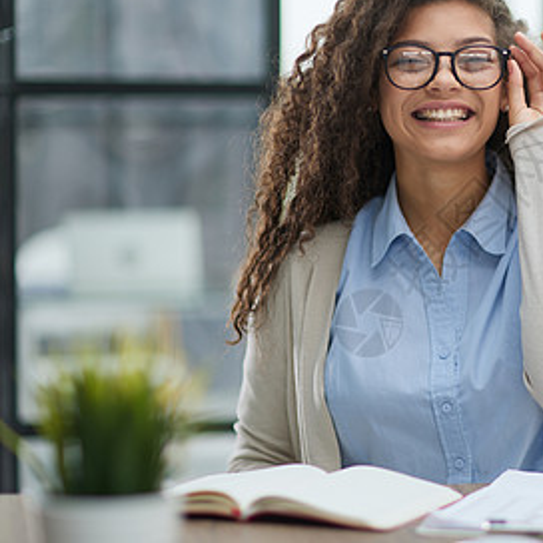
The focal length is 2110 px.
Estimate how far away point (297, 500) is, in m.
1.931
